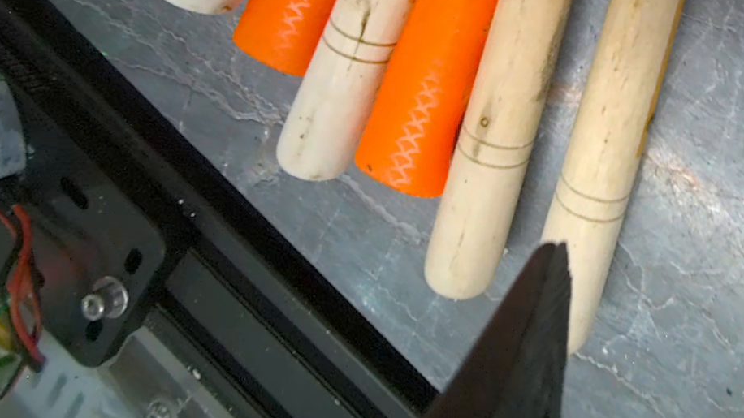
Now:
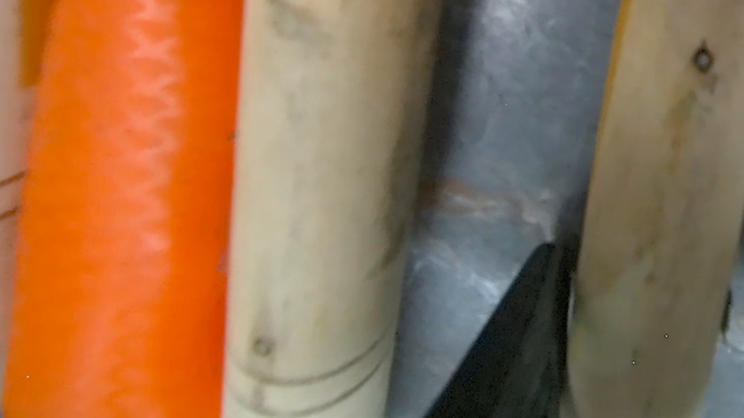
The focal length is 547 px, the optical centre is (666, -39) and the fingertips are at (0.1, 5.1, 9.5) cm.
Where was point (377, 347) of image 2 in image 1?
[525, 148]
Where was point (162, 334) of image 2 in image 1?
[434, 124]
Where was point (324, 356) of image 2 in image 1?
[508, 136]
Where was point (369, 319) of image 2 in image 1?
[527, 126]
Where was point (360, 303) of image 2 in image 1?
[526, 113]
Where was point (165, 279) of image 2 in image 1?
[442, 95]
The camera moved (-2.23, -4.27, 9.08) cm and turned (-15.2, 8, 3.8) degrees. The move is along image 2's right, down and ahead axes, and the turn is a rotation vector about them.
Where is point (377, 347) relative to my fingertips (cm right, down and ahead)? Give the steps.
Match in image 1: (525, 148)
Lens distortion: small
Corrected for the turn = (525, 148) rotated by (15.2, -8, -3.8) degrees = (458, 12)
Shift in y = 12 − 347 = -335 px
Pixels from centre = 12 − (-39) = 51 px
Depth = (focal length × move down − pixels from centre × move ahead) / shift = (547 × (-4.27) − 51 × 9.08) / (-335) = (-2335.69 − 463.08) / (-335) = -2798.77 / (-335) = 8.4 cm
Right of the camera ≈ -4.4 cm
Down from the camera ≈ 5.5 cm
From the fingertips = (right, down, depth) − fingertips = (-4.4, 5.5, 8.4) − (0.1, 5.1, 9.5) = (-4.5, 0.4, -1.1) cm
Is that point where the fingertips would close? maybe
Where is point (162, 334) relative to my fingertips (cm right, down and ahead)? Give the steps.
Match in image 1: (434, 124)
Lens distortion: small
Corrected for the turn = (434, 124) rotated by (15.2, -8, -3.8) degrees = (358, -2)
Shift in y = -2 − 334 = -336 px
Pixels from centre = -2 − (-39) = 37 px
Depth = (focal length × move down − pixels from centre × move ahead) / shift = (547 × (-4.27) − 37 × 9.08) / (-336) = (-2335.69 − 335.96) / (-336) = -2671.65 / (-336) = 8.0 cm
Right of the camera ≈ -7.4 cm
Down from the camera ≈ 5.1 cm
From the fingertips = (right, down, depth) − fingertips = (-7.4, 5.1, 8.0) − (0.1, 5.1, 9.5) = (-7.5, 0.0, -1.5) cm
Is that point where the fingertips would close? no
